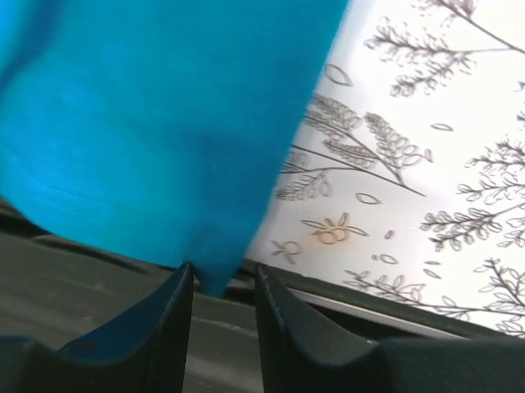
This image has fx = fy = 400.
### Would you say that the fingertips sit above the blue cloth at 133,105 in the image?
no

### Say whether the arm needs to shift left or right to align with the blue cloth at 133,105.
left

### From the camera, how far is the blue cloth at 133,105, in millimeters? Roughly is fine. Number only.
114

